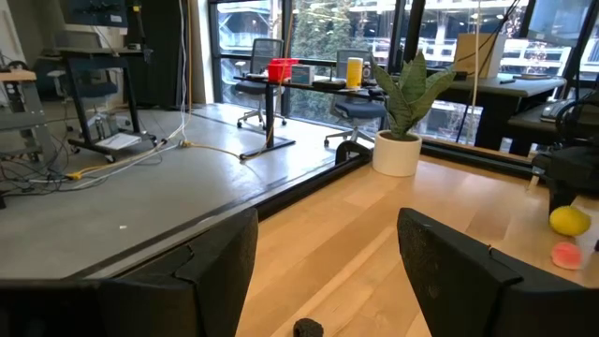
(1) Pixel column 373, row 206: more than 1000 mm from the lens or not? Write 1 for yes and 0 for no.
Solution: 0
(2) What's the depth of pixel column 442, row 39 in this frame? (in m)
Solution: 2.871 m.
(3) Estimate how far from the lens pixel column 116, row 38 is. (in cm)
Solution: 263.0 cm.
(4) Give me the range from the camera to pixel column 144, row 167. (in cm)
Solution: 258.8 cm.
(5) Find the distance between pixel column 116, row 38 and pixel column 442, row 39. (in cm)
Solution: 297.7 cm.
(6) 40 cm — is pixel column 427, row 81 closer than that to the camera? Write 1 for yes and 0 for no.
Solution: 0
